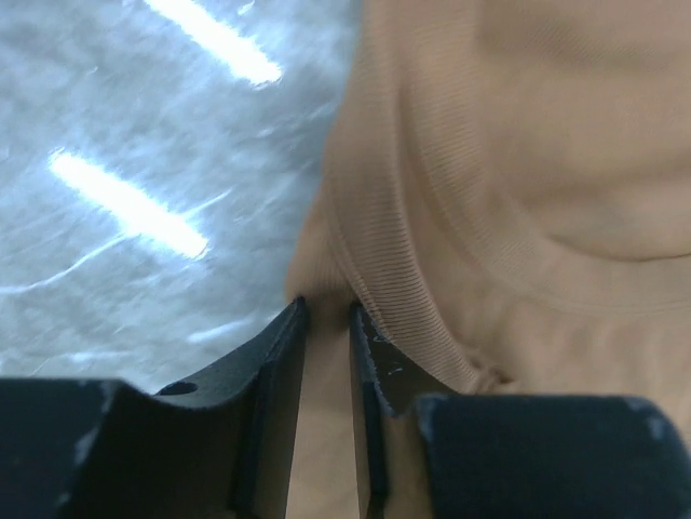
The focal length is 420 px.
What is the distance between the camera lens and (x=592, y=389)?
0.595 feet

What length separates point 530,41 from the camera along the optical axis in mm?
132

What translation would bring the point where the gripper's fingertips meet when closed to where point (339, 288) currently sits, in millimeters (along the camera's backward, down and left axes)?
(-2, -8, -4)

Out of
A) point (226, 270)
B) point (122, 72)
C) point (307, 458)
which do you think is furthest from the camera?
point (307, 458)

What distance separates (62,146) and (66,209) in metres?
0.020

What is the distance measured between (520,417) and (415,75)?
4.80 inches

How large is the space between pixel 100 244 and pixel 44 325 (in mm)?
38

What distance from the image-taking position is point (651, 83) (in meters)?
0.140

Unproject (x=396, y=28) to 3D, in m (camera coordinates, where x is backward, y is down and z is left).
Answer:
(-0.126, -0.070, -0.016)

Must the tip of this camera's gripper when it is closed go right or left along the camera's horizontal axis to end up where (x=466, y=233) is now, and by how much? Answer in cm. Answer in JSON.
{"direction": "right", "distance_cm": 5.0}

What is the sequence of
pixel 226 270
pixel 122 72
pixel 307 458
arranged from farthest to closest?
pixel 307 458
pixel 226 270
pixel 122 72

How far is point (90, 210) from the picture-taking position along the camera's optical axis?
0.138 meters

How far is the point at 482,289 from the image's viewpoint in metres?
0.160

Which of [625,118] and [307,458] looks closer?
[625,118]

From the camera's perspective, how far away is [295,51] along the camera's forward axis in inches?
5.08

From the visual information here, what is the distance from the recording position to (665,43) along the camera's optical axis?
0.443 ft

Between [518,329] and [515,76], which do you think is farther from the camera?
[518,329]

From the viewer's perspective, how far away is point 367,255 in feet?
0.486

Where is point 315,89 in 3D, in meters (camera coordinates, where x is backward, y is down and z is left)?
(-0.133, -0.055, 0.009)

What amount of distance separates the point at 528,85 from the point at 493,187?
0.112 feet

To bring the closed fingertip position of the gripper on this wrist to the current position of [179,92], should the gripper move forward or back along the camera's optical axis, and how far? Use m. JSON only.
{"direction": "back", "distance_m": 0.020}

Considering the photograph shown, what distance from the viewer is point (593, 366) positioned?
17.7 centimetres

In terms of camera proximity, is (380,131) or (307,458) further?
(307,458)

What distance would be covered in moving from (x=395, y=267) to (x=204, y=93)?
8.5 centimetres

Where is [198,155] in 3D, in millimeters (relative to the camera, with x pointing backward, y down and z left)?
(-136, -35, 47)

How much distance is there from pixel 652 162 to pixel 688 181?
0.060 feet

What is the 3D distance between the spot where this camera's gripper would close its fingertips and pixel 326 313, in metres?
0.004
